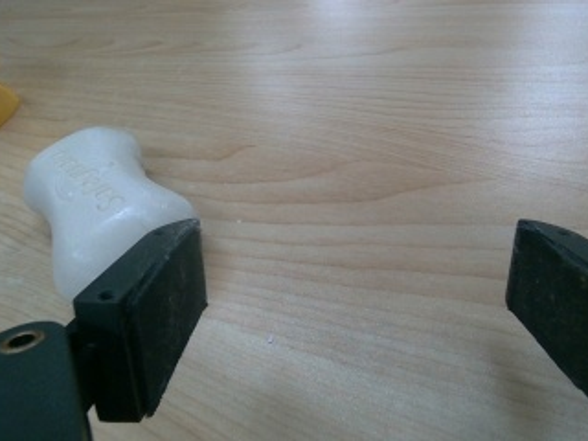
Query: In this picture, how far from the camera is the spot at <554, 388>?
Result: approximately 9.8 cm
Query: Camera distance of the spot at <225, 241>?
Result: approximately 16.0 cm
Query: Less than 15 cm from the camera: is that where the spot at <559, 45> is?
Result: no
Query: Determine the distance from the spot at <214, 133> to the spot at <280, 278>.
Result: approximately 10.2 cm
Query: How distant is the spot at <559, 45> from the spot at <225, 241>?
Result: approximately 19.1 cm
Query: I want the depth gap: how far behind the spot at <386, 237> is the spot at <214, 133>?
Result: approximately 6.9 cm
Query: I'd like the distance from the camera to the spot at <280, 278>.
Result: approximately 14.2 cm
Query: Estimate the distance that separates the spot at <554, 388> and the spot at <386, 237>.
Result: approximately 6.7 cm
